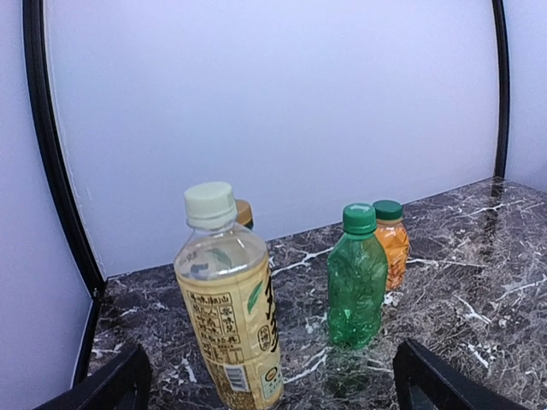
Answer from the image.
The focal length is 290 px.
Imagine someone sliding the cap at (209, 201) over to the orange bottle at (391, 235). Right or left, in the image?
right
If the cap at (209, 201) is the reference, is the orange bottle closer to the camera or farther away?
farther
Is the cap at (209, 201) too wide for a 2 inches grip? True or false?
false
